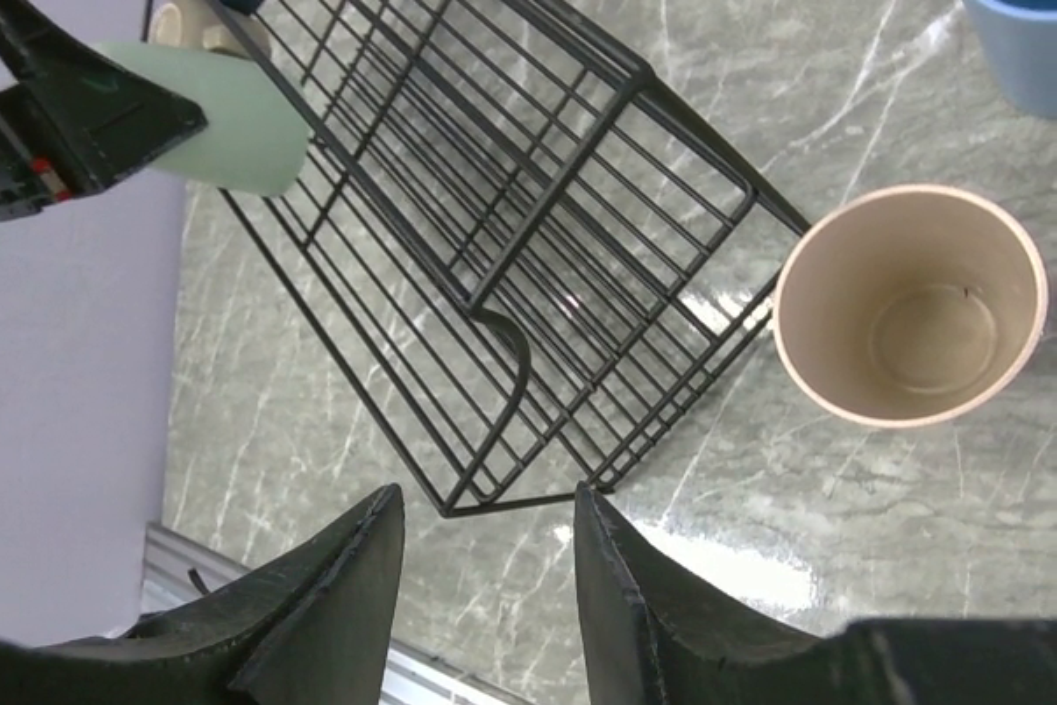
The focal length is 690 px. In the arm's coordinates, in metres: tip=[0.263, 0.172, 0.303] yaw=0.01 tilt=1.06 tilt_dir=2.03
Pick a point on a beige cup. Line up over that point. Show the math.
Beige cup: pixel (910, 307)
Going straight down, the gripper lands at: (826, 462)
Offset right in the image ~ 0.043 m
Offset up in the image ~ 0.081 m
Image right, in the arm's axes = (cos(yaw), sin(yaw)) = (cos(0.01), sin(0.01)) = (1.000, 0.010)
Image up, in the arm's axes = (-sin(yaw), cos(yaw)) = (-0.010, 1.000)
Move = offset right * image right + offset up * image up = 0.043 * (1.000, 0.010) + 0.081 * (-0.010, 1.000) = (0.042, 0.081) m
Goal = tip + move = (0.263, 0.172) + (0.042, 0.081) = (0.305, 0.253) m
Distance to move = sqrt(0.042**2 + 0.081**2) = 0.091 m
Lined up before the move (within 0.02 m)? 0.091 >= 0.02, so no
